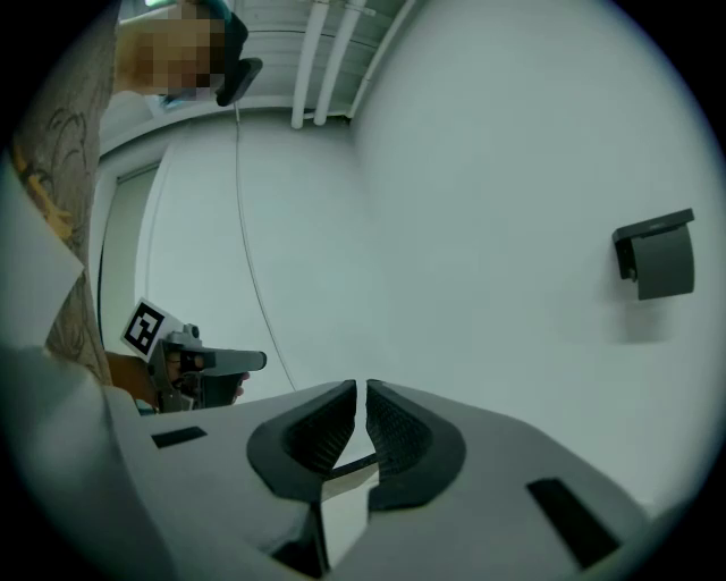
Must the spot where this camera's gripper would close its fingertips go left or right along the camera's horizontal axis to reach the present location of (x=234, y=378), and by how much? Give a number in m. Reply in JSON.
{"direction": "left", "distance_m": 0.168}

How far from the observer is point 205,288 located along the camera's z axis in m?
0.73

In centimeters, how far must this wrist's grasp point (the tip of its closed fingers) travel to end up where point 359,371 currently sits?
95.4

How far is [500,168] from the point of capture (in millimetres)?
357

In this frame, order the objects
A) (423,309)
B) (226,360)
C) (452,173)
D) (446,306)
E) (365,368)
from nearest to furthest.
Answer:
(226,360) → (452,173) → (446,306) → (423,309) → (365,368)

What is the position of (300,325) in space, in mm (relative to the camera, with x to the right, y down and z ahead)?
(-337, 190, 885)

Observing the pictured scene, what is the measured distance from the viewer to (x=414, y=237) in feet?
2.61

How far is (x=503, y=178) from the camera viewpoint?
362 mm

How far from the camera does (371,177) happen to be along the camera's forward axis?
1081 millimetres

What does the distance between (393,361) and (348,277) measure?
0.60 metres

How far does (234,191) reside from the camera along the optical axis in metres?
0.85

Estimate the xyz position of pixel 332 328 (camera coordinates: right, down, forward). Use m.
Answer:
(-0.166, 0.218, 0.945)

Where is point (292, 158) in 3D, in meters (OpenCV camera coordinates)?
(-0.516, -0.967, 1.021)

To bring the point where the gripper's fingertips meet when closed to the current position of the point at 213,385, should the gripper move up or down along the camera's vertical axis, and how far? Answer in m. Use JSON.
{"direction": "down", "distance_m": 0.074}

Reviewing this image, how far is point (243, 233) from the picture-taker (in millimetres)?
845

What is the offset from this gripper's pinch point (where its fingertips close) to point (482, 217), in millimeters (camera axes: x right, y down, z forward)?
(395, -288, 355)

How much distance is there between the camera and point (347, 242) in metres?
1.06

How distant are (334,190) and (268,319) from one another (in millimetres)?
944

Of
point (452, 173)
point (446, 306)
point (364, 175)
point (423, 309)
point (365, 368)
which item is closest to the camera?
point (452, 173)

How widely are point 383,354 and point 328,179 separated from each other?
4.118 ft

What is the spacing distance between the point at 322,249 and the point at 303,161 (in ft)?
2.38

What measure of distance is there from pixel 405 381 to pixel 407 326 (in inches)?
15.90

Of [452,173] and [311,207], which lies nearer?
[452,173]

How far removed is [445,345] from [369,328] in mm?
461

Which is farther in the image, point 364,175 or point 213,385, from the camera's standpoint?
point 364,175

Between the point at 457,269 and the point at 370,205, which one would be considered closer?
the point at 457,269

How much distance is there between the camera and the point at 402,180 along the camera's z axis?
0.80 meters
